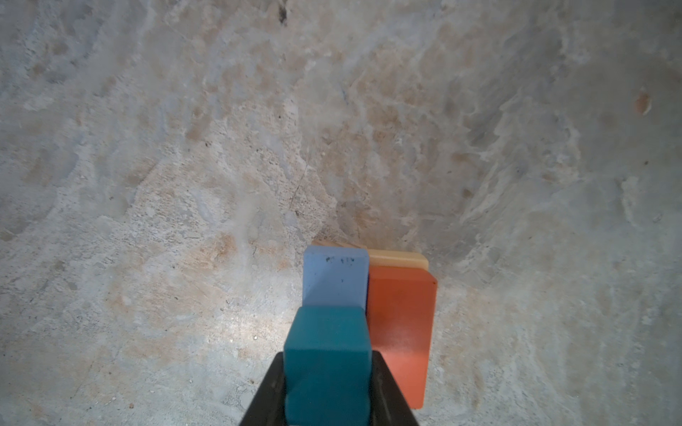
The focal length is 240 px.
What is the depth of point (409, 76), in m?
0.12
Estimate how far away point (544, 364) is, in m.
0.14
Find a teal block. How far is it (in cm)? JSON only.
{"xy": [328, 354], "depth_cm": 7.8}
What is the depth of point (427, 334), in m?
0.11
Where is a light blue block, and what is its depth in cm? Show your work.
Position in the image: (335, 280)
Edges: (303, 276), (367, 280)
Apparent span = √((367 - 303)² + (280 - 276)²) = 64 px
True span ≈ 2.8 cm
Distance from the camera = focal length · true span / apparent span = 240 · 2.8 / 64 = 10.5 cm
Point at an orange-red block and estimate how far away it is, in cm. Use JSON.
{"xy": [402, 332], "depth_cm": 10.7}
